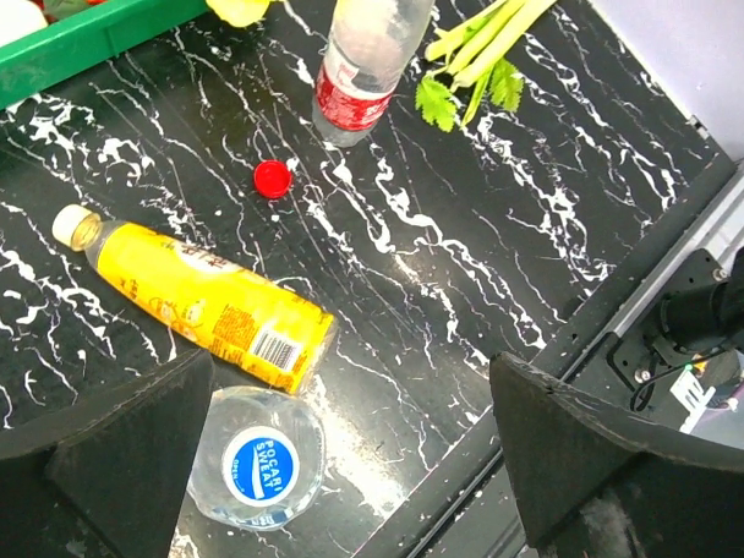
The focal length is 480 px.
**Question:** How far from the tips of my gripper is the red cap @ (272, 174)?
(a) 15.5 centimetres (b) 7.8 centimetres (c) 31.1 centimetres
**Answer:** (c) 31.1 centimetres

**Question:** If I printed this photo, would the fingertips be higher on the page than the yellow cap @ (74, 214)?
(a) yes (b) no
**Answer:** (b) no

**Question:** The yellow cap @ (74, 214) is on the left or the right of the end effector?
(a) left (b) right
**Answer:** (a) left

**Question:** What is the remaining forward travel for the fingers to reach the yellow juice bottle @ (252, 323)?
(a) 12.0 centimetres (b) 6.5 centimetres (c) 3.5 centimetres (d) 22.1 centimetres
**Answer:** (a) 12.0 centimetres

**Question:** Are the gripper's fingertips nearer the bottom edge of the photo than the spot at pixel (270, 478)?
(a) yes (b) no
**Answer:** (b) no

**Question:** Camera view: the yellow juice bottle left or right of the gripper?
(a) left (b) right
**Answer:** (a) left

